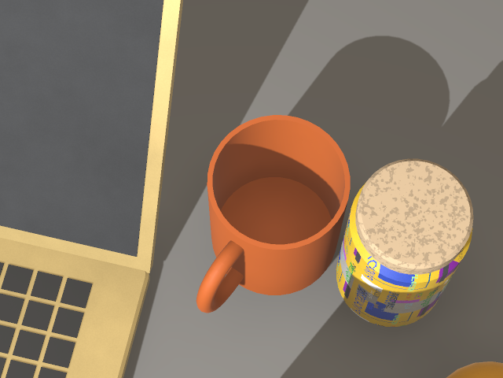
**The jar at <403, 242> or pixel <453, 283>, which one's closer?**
Of pixel <453, 283> and the jar at <403, 242>, the camera is closer to the jar at <403, 242>.

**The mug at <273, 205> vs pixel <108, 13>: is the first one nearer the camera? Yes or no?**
No

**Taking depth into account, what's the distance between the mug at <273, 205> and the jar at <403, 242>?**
Measured in 3D, the distance from the mug at <273, 205> to the jar at <403, 242> is 15.4cm.

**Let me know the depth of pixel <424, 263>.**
The range from the camera to pixel <424, 263> is 64.3cm.

